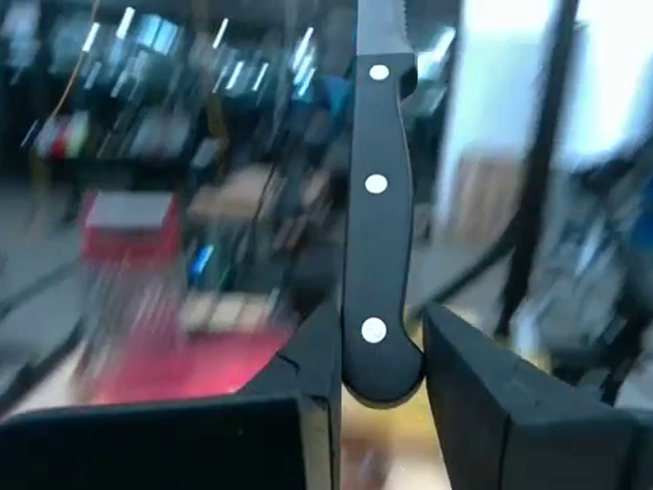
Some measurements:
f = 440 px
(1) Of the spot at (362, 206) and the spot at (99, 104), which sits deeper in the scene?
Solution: spot at (99, 104)
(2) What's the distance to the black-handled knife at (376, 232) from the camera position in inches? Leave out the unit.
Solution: 4.3
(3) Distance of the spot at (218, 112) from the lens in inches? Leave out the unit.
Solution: 156.2
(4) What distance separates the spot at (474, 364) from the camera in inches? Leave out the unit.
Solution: 3.0
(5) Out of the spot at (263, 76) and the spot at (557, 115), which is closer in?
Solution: spot at (557, 115)
